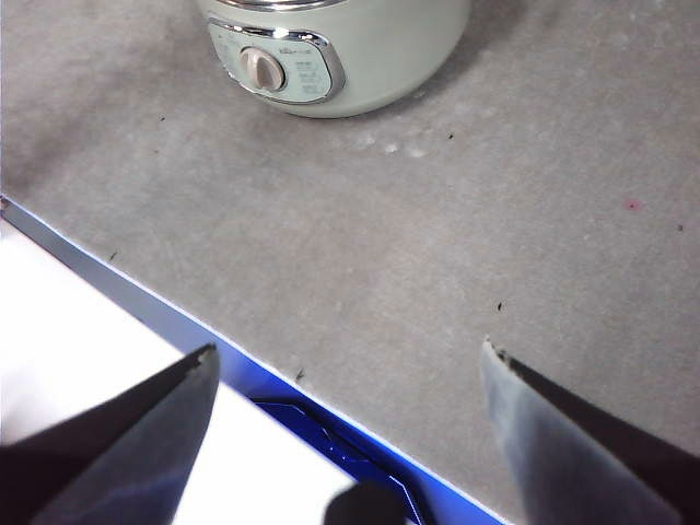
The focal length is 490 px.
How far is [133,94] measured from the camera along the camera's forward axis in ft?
1.74

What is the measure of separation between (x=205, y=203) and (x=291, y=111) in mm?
118

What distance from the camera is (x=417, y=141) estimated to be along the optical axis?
446 mm

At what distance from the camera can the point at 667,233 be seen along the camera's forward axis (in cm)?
37.1

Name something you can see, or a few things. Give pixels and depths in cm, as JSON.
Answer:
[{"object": "pot", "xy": [350, 56], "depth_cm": 38.9}]

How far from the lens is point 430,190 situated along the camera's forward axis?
0.42m

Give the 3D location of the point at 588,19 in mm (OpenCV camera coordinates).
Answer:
(216, -227, 465)

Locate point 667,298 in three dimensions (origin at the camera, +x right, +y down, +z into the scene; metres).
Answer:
(0.220, 0.026, 0.352)

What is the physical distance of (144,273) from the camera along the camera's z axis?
1.436 ft

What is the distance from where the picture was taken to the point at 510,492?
0.32m

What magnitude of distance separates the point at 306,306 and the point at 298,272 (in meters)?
0.03

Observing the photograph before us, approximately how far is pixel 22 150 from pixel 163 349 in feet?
0.99

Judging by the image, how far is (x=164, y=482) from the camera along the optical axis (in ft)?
0.33

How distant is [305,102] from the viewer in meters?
0.42

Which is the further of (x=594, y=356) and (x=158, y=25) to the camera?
(x=158, y=25)

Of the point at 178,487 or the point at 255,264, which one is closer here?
the point at 178,487

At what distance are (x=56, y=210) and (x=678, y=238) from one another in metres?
0.55

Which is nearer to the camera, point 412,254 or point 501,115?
point 412,254
